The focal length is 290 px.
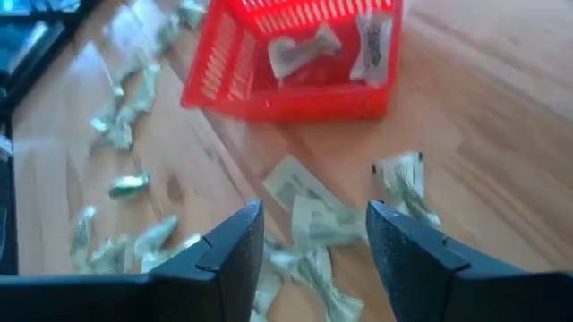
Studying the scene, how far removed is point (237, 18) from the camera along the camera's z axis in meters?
0.251

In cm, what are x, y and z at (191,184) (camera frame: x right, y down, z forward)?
(-9.2, 2.1, 26.4)

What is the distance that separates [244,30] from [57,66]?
44.6cm

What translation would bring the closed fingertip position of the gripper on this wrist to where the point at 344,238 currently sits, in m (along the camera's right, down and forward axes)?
(0.022, 0.030, 0.074)

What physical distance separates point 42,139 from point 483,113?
22.35 inches

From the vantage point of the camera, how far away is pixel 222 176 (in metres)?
0.249

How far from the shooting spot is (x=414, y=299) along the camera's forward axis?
0.074 m

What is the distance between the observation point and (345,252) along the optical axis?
0.183 meters

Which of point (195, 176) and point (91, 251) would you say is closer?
point (195, 176)

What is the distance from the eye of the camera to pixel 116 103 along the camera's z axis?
365 millimetres

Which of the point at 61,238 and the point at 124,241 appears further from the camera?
the point at 61,238

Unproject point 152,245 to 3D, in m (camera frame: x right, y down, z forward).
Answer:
(-0.124, 0.074, 0.258)

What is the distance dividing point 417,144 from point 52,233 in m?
0.416

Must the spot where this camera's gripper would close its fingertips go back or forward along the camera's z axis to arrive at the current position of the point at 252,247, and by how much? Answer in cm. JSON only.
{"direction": "back", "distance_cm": 2.3}

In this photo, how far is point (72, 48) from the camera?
499 mm

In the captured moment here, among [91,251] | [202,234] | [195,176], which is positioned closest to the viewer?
[202,234]

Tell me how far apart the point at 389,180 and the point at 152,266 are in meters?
0.196

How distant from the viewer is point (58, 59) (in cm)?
51.3

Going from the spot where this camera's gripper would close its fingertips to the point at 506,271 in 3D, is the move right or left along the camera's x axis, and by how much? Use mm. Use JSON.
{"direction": "right", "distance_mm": 32}

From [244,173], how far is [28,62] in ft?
1.853

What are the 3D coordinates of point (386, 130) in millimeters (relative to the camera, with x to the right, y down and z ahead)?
(63, -21, 194)

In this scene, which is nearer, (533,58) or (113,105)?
(533,58)

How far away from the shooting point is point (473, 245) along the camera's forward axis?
152mm

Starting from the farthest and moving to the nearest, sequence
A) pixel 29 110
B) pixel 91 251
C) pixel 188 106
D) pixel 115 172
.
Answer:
1. pixel 29 110
2. pixel 115 172
3. pixel 91 251
4. pixel 188 106

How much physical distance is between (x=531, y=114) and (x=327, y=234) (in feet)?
0.439

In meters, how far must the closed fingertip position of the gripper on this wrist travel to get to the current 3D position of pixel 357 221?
0.082

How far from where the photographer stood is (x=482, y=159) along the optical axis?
0.162 metres
